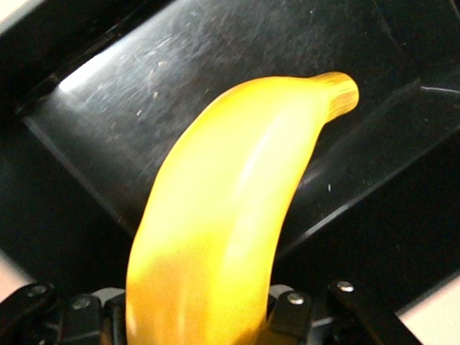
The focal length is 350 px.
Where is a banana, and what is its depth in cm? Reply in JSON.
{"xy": [205, 246], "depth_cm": 9.6}
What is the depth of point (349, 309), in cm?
10.8
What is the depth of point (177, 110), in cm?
25.4
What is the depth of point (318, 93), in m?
0.121
